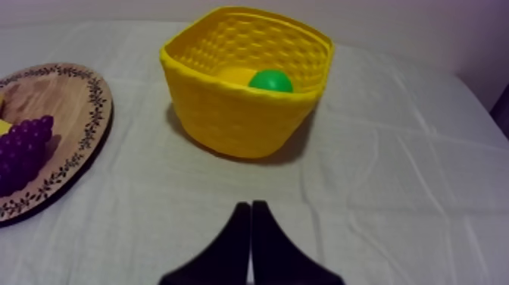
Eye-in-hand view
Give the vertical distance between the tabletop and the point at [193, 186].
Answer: 0.000 metres
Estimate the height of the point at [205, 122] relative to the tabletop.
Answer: 0.050 metres
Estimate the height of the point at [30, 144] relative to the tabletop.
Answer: 0.041 metres
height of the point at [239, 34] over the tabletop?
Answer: 0.063 metres
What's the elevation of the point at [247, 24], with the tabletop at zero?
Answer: 0.081 metres
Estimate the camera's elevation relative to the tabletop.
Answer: 0.263 metres
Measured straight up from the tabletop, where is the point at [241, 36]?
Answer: 0.060 metres
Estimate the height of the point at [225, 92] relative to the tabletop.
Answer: 0.101 metres
